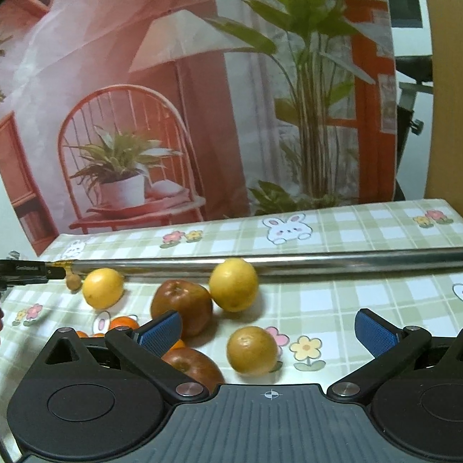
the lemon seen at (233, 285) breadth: 5.7 centimetres.
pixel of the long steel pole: (352, 262)
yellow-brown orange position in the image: (252, 350)
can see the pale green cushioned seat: Nope.
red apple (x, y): (193, 367)
